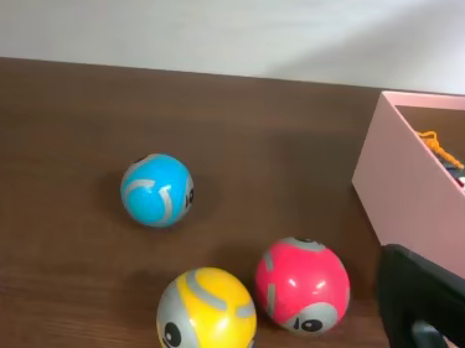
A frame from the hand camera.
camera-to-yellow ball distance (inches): 8.6
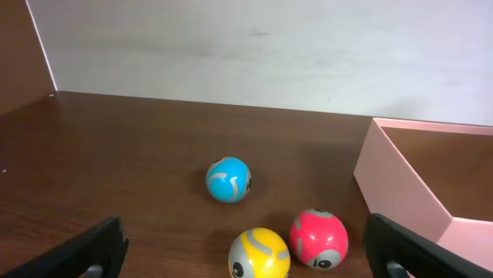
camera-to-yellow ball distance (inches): 8.6
